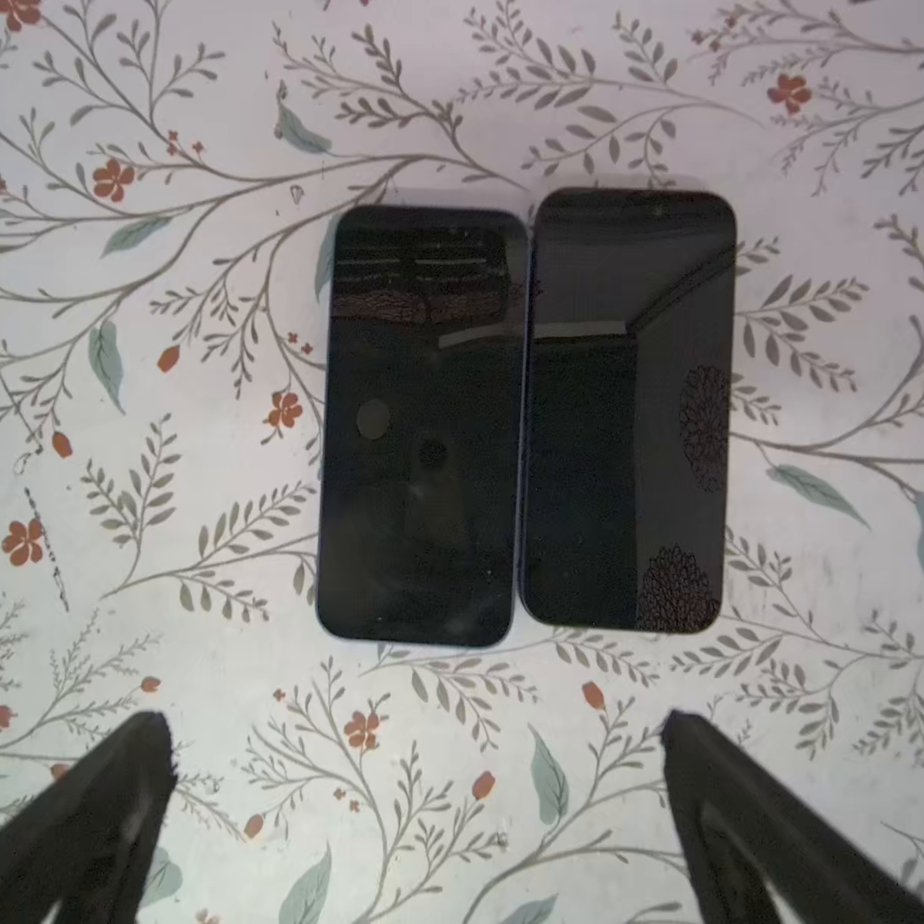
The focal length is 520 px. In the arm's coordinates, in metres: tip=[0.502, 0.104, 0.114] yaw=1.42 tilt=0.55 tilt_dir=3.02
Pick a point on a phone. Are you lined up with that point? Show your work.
Phone: pixel (416, 544)
Spot straight below the gripper: (425, 628)
Offset right in the image ≈ -0.003 m
Offset up in the image ≈ 0.028 m
Image right, in the arm's axes = (cos(yaw), sin(yaw)) = (cos(1.42), sin(1.42)) = (0.150, 0.989)
Image up, in the arm's axes = (-sin(yaw), cos(yaw)) = (-0.989, 0.150)
Move = offset right × image right + offset up × image up = -0.003 × (0.150, 0.989) + 0.028 × (-0.989, 0.150) = (-0.028, 0.001) m
Goal = tip + move = (0.502, 0.104) + (-0.028, 0.001) = (0.474, 0.105) m
Length of the move = √((-0.028)² + 0.001²) = 0.028 m
Lined up (within 0.02 m)? 0.028 ≥ 0.02, so no
